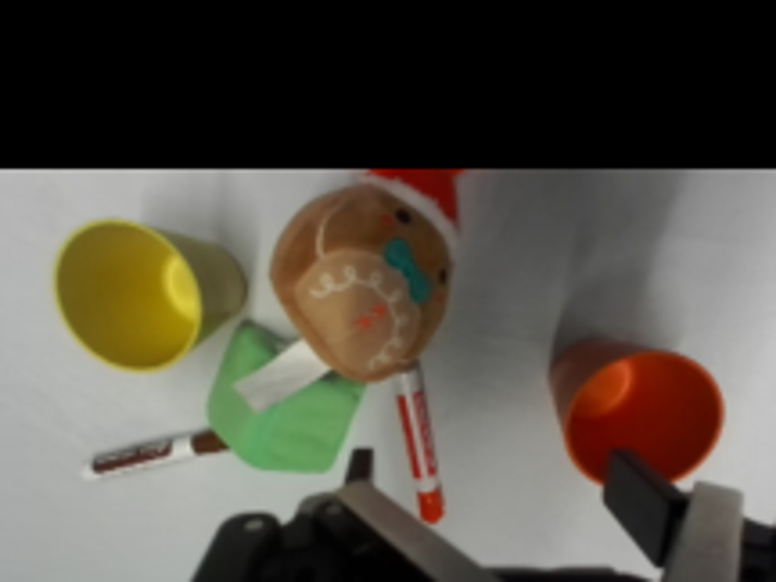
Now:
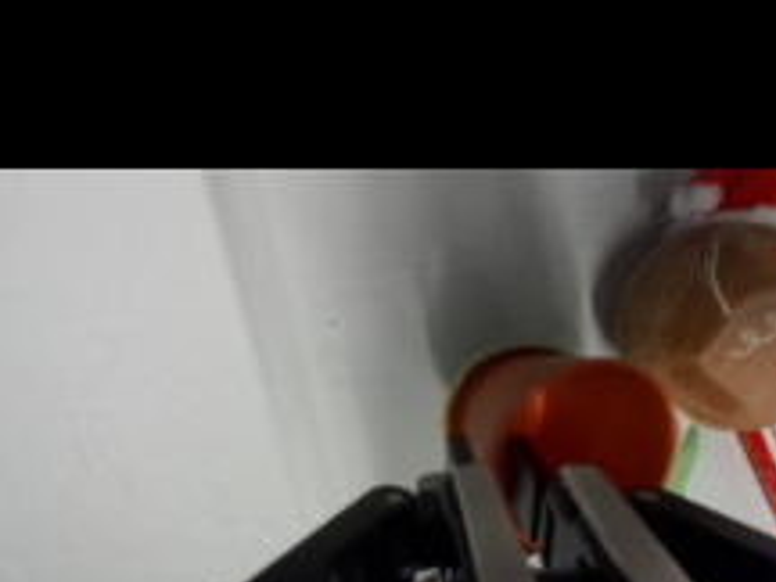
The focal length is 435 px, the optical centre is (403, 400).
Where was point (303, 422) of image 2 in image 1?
[12, 256]
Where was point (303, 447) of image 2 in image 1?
[9, 283]
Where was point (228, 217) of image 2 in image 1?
out of view
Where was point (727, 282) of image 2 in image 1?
[330, 228]
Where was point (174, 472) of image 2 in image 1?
out of view
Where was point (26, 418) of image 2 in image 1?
out of view
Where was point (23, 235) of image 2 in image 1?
out of view
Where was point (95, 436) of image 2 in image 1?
out of view
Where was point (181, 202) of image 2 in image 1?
out of view
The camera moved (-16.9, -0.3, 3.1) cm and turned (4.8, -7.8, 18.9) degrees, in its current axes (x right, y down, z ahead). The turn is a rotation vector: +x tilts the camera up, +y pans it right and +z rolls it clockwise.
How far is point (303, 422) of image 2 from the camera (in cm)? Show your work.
In image 1: (12, 256)
Lens distortion: small
Corrected for the turn = (12, 256) rotated by (-4.8, 7.8, -18.9) degrees = (95, 416)
Parallax in x = 95 - 303 = -208 px
Pixels from centre = 95 - 403 = -308 px
Depth = (focal length * move right - pixels from centre * move ahead) / parallax = (435 * (-16.9) - (-308) * 3.1) / (-208) = (-7351.5 - (-954.8)) / (-208) = -6396.7 / (-208) = 30.8 cm
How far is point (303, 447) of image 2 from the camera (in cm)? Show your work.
In image 1: (9, 283)
Lens distortion: small
Corrected for the turn = (9, 283) rotated by (-4.8, 7.8, -18.9) degrees = (98, 440)
Parallax in x = 98 - 303 = -205 px
Pixels from centre = 98 - 403 = -305 px
Depth = (focal length * move right - pixels from centre * move ahead) / parallax = (435 * (-16.9) - (-305) * 3.1) / (-205) = (-7351.5 - (-945.5)) / (-205) = -6406 / (-205) = 31.2 cm
